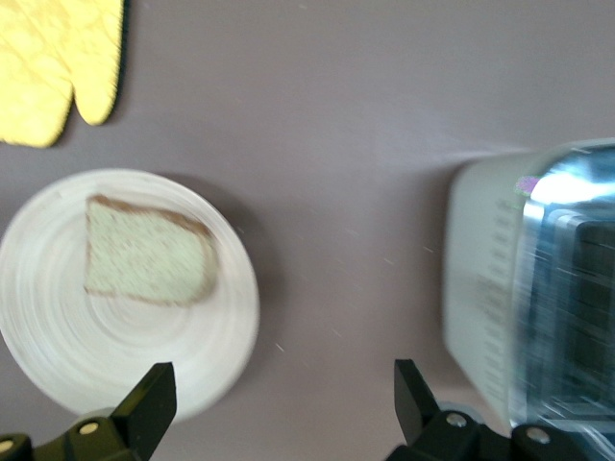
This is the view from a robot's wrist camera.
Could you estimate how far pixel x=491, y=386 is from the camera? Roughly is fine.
Around 12 inches.
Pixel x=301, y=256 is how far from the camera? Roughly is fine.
Roughly 18 inches from the viewpoint.
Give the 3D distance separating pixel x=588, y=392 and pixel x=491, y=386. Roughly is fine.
About 3 inches apart.
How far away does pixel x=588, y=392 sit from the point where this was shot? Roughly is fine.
Around 11 inches.
